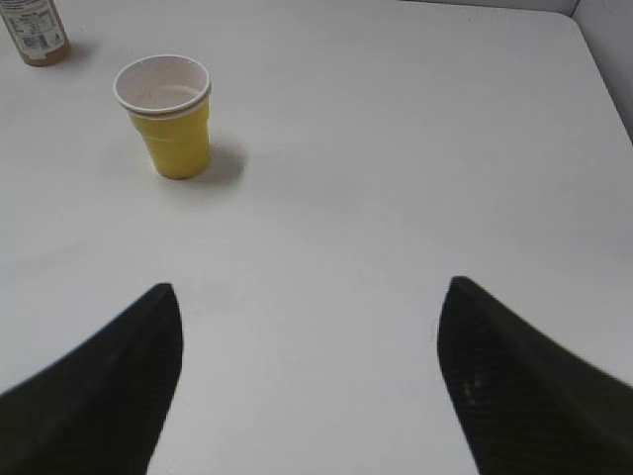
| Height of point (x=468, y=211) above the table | 0.000 metres. |
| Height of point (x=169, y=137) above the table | 0.055 metres. |
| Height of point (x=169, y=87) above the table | 0.055 metres. |
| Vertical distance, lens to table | 0.315 metres. |
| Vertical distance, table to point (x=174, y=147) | 0.043 metres. |
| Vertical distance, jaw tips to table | 0.203 metres. |
